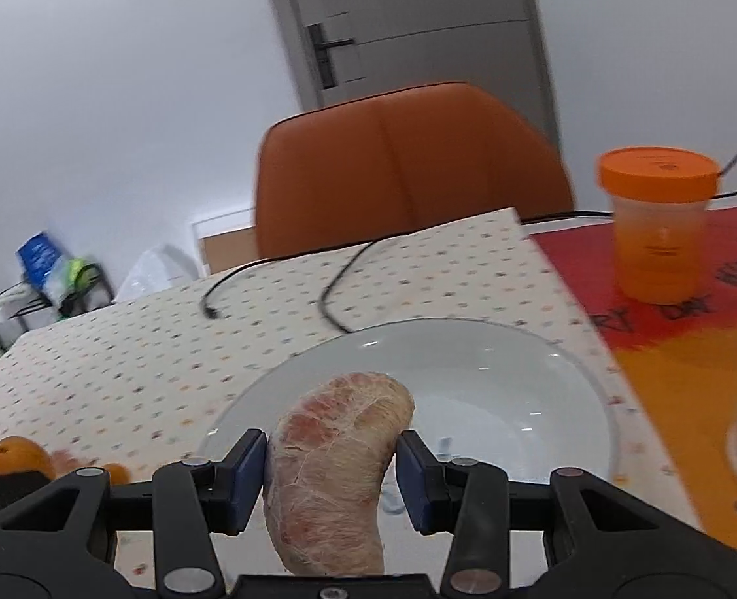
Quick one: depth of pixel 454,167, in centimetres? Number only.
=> 71.0
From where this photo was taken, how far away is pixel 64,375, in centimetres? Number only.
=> 44.1
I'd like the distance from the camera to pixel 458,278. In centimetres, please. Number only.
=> 44.4
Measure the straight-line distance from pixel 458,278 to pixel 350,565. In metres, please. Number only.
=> 0.366
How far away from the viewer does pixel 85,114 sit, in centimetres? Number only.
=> 156.7
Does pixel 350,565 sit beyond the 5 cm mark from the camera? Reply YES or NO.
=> YES.
